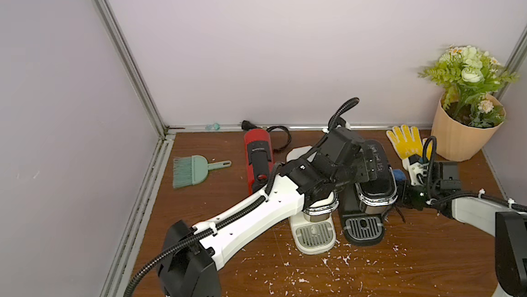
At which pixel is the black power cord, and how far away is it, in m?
(245, 125), 1.246 m
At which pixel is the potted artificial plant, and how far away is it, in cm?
(471, 108), 105.4 cm
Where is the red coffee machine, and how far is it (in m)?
(259, 148), 0.913 m
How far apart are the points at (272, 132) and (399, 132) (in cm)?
46.7
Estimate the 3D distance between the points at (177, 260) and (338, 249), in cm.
54.7
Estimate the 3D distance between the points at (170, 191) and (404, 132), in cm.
84.4
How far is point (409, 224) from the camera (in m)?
0.979
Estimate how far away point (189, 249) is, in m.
0.524
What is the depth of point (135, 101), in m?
1.130
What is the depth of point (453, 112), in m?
1.063
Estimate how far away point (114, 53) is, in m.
0.986
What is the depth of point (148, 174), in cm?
117.2
